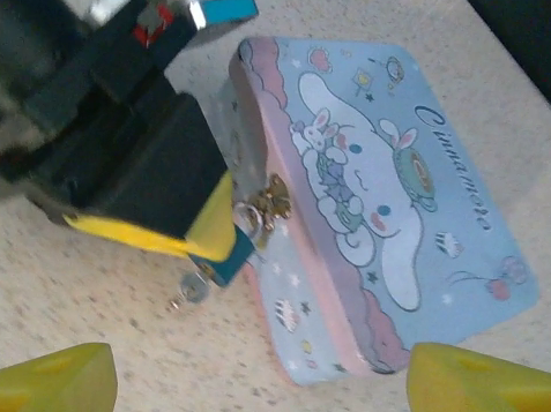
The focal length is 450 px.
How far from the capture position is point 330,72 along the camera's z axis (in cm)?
24.9

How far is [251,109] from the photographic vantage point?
223 mm

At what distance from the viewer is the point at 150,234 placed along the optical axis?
164 mm

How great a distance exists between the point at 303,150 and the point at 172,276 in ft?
0.313

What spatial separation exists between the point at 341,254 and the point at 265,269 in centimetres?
5.4

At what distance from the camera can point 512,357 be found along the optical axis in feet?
1.058

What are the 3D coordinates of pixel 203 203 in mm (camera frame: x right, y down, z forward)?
(-28, -1, 174)

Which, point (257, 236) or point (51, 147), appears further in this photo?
point (257, 236)

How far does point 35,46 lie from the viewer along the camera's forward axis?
131 mm

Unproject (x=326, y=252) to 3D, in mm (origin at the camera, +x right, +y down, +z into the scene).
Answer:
(22, 20, 196)

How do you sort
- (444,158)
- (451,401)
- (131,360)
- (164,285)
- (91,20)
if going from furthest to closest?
(444,158) > (164,285) > (131,360) > (91,20) > (451,401)

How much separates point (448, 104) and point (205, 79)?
242 millimetres

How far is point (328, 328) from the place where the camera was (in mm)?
196

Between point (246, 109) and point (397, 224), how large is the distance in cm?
9.4

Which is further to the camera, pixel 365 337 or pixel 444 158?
pixel 444 158

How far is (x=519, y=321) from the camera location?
1.120 feet

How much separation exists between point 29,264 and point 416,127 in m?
0.216

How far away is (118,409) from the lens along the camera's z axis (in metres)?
0.200

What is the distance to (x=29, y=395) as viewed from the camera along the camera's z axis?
0.069 meters

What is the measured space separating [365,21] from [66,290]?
1.174 ft

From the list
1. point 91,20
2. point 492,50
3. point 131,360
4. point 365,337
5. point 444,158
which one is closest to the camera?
point 91,20

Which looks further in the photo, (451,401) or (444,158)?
(444,158)

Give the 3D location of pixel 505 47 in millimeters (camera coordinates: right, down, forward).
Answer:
(270, -186, 536)
